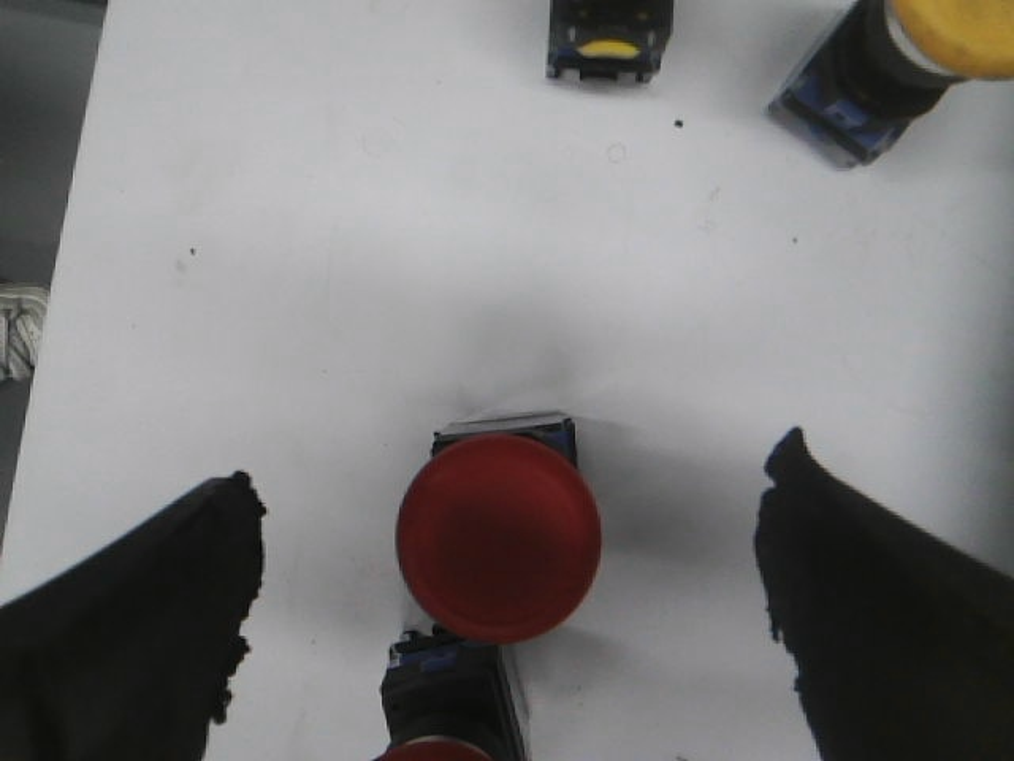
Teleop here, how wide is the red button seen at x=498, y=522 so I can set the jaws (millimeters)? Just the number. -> 38
